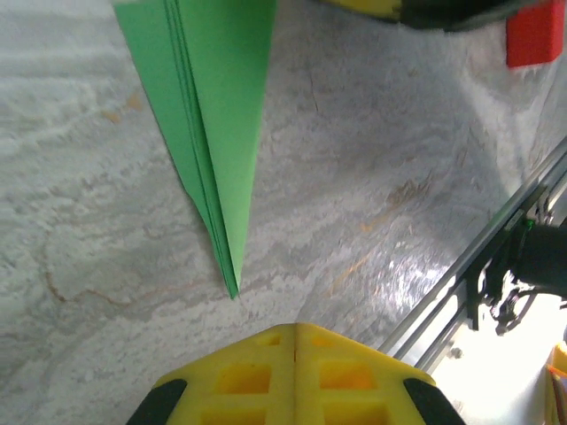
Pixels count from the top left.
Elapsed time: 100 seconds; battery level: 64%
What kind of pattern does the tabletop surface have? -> It has a grey, marble-like pattern with pale streaks and a few brownish veins.
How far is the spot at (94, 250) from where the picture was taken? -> 9.9 centimeters.
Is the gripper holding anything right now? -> No, nothing
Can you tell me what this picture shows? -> A yellow gripper is over a grey marbled surface with a folded green paper shape on it, a red object in the corner and some dark equipment beyond the table's edge.
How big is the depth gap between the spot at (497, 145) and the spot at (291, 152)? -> That's about 15.0 centimeters.
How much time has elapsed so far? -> 100 seconds
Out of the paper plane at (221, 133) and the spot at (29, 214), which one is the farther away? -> That's the paper plane at (221, 133).
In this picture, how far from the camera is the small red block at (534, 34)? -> 25.5 centimeters or so.
